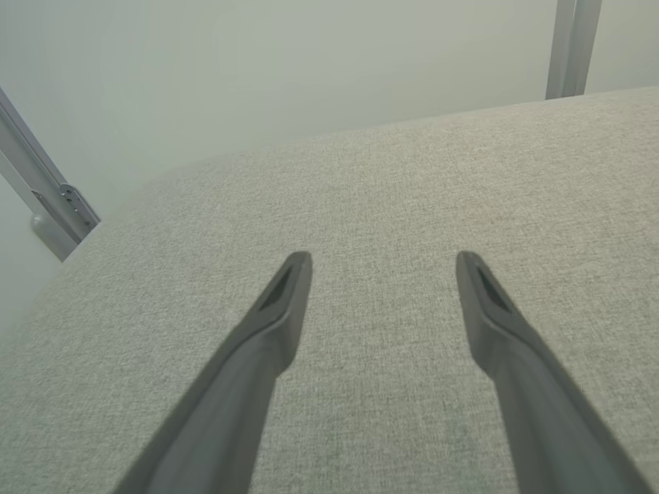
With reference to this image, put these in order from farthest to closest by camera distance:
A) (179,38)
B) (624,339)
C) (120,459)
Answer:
(179,38) → (120,459) → (624,339)

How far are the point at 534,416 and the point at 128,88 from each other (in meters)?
0.787

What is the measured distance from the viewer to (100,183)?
31.63 inches

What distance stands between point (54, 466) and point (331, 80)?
0.626 metres

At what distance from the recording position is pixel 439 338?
0.547 ft

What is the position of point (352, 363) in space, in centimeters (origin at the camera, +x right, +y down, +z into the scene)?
(1.1, 5.4, 17.0)

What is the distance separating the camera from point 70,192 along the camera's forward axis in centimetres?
79.4

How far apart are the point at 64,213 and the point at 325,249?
733 millimetres

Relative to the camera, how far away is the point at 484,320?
8.1 cm

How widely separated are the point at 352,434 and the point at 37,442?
0.518 feet

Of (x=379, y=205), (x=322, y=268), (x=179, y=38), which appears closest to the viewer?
(x=322, y=268)

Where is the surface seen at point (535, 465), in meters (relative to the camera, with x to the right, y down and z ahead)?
(0.035, 0.038, 0.059)

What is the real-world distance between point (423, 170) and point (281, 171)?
13.2 cm

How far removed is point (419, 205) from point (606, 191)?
0.117 meters

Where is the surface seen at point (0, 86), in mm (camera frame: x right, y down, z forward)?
(-581, -285, 672)

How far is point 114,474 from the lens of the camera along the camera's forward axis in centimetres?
16.4

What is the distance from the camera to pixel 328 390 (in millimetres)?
164

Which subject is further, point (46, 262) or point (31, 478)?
point (46, 262)

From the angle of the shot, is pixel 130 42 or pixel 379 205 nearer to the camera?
pixel 379 205

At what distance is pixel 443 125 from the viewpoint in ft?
1.147

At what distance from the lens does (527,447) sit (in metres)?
0.062

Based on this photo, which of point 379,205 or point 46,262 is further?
point 46,262

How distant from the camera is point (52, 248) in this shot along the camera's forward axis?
2.315 ft
